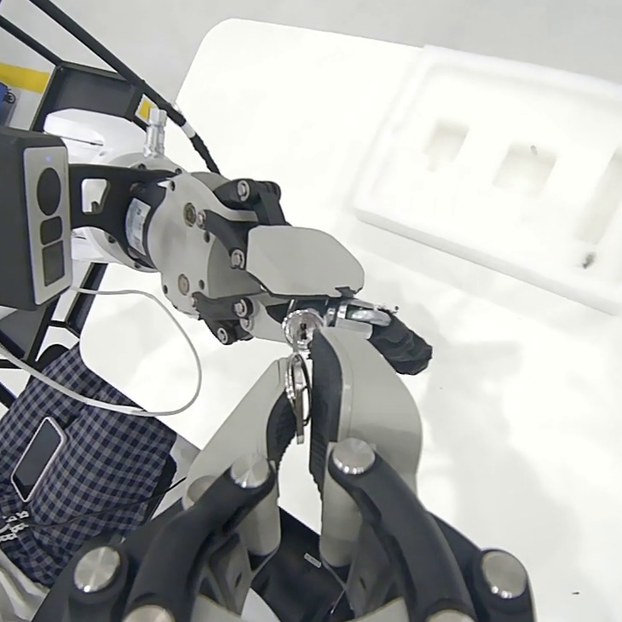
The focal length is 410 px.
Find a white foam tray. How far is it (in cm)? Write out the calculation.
Pixel: (553, 179)
Opposite edges: (497, 270), (571, 73)
Apparent span = √((571 − 497)² + (270 − 73)²) = 210 px
Physical span ≈ 21.6 cm
Distance from the camera = focal length × physical span / apparent span = 410 × 21.6 / 210 = 42.2 cm
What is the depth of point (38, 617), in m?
0.651
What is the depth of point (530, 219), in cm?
41.2
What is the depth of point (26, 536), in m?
0.705
